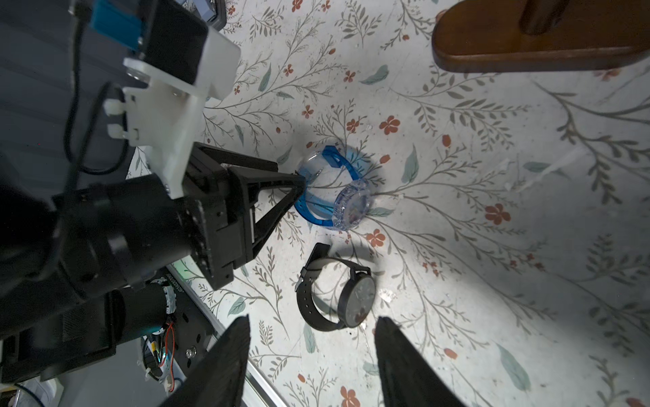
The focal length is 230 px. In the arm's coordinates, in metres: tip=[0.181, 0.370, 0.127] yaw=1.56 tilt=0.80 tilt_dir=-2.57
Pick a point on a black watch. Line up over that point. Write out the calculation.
Black watch: at (356, 300)
Where the gripper would land: (383, 286)
Error right in the image ≈ -0.014 m
Error up in the image ≈ -0.006 m
Image right, in the arm's axes = (cos(yaw), sin(yaw)) = (cos(1.56), sin(1.56)) = (0.011, 1.000)
Image up, in the arm's axes = (-sin(yaw), cos(yaw)) = (-1.000, 0.011)
Move = error right × image right + error up × image up = -0.014 × (0.011, 1.000) + (-0.006) × (-1.000, 0.011) = (0.006, -0.014) m
Target = tip + move = (0.181, 0.370) + (0.006, -0.014) = (0.187, 0.356) m
Length of the move = √(0.006² + (-0.014)²) = 0.015 m
Lined up to begin with (within 0.02 m)? 0.015 < 0.02, so yes
